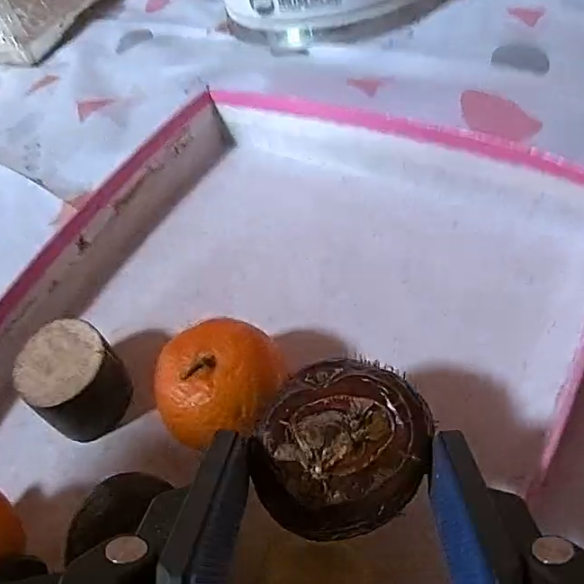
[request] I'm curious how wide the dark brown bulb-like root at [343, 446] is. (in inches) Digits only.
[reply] 1.5
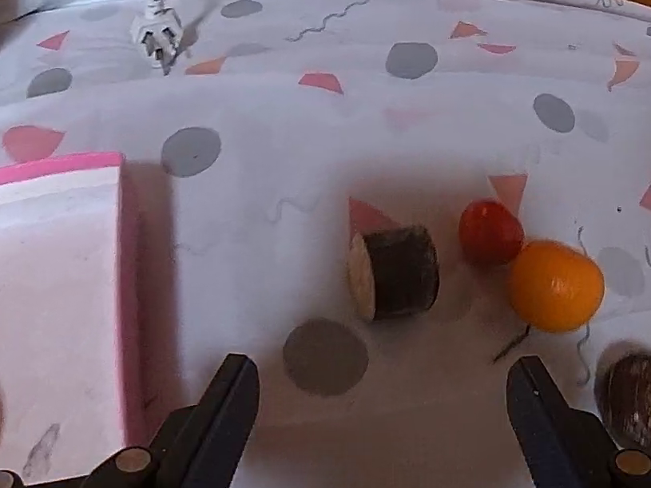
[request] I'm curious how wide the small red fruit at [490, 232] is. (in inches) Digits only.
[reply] 1.1
